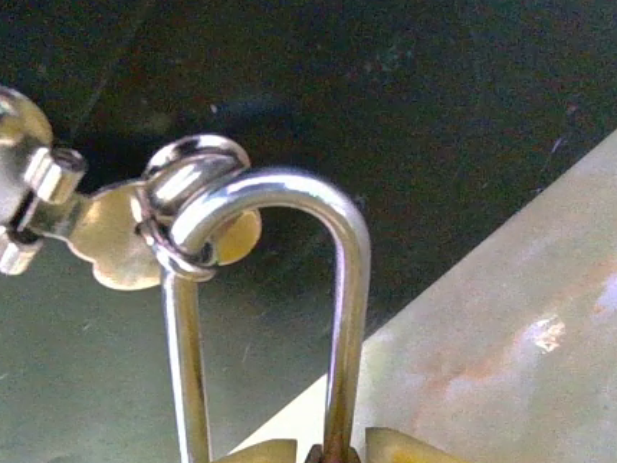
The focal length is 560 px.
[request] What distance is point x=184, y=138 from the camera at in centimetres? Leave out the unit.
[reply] 6.6
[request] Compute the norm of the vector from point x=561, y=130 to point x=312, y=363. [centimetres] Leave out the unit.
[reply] 6.4
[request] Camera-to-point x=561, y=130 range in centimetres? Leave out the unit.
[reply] 8.2
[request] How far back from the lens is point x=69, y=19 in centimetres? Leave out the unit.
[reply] 5.3
